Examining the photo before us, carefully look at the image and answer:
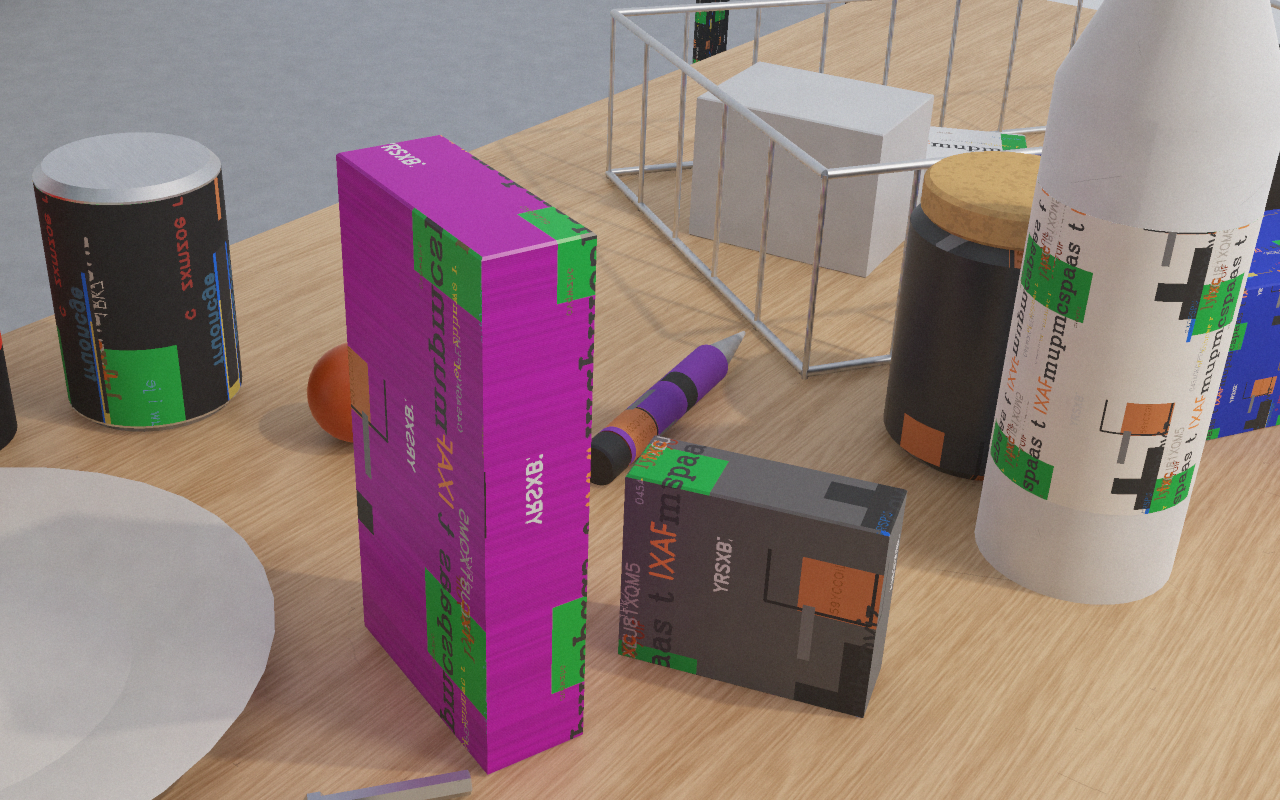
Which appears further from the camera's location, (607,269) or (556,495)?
(607,269)

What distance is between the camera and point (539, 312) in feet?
1.341

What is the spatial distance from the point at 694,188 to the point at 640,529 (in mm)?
378

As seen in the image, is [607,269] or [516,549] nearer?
[516,549]

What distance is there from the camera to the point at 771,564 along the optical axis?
49.1cm

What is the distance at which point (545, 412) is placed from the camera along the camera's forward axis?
0.425m

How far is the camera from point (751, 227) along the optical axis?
2.746 ft

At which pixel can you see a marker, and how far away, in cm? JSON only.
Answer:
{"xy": [659, 408], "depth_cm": 65.1}

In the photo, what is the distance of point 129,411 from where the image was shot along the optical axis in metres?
0.640

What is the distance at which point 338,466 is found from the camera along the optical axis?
631 mm

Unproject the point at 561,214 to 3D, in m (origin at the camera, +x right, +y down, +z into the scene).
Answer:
(-0.022, -0.051, 0.418)

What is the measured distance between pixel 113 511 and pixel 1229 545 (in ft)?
1.424

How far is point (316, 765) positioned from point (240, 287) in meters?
0.359

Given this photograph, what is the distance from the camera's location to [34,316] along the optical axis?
278.2cm

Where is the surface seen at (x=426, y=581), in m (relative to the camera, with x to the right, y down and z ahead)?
(-0.067, 0.057, 0.478)

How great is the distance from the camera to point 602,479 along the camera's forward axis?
62.3cm

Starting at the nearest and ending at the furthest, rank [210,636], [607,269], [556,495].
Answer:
[556,495] < [210,636] < [607,269]

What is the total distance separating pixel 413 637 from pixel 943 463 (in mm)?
248
